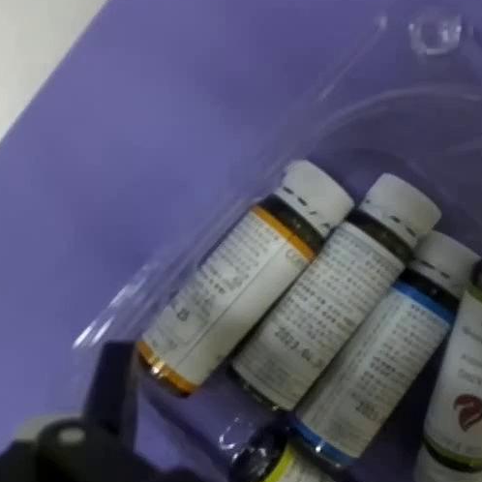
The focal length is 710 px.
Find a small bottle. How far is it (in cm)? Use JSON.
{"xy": [269, 247], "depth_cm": 20.3}
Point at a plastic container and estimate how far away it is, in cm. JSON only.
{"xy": [446, 109], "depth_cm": 22.6}
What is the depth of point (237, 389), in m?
0.236
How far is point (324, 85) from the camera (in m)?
0.221
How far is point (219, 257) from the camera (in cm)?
20.8
